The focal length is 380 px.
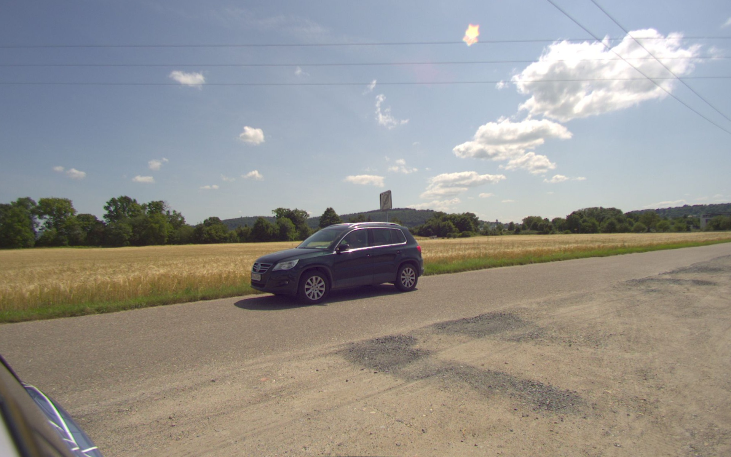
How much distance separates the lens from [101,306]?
7522 mm

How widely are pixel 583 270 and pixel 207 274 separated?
1294 cm

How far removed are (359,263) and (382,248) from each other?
0.98 metres

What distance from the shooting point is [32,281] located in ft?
29.6

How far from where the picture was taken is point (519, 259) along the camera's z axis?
61.0 ft

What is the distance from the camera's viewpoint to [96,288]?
8.77 meters

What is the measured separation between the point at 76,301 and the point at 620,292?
1272cm

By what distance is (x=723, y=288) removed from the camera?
372 inches

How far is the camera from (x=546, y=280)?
11.1m

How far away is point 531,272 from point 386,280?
730 cm

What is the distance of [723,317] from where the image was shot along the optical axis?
6.29 meters

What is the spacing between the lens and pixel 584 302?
7774 mm

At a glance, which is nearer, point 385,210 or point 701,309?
point 701,309

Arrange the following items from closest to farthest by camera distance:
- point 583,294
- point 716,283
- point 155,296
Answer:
point 583,294 < point 155,296 < point 716,283

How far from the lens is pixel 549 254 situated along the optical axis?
820 inches

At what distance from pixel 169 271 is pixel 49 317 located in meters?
3.58

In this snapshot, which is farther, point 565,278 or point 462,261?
point 462,261

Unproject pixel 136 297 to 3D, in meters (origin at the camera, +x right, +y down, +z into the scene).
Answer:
(-4.68, 1.44, 7.98)

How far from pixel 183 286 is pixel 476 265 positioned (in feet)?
33.5

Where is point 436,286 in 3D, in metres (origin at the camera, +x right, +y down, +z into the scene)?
(2.02, 1.53, 10.06)

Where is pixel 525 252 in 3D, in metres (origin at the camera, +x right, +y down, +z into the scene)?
(8.50, 1.25, 19.47)

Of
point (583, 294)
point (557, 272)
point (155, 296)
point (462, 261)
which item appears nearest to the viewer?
point (583, 294)

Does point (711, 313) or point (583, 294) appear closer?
point (711, 313)
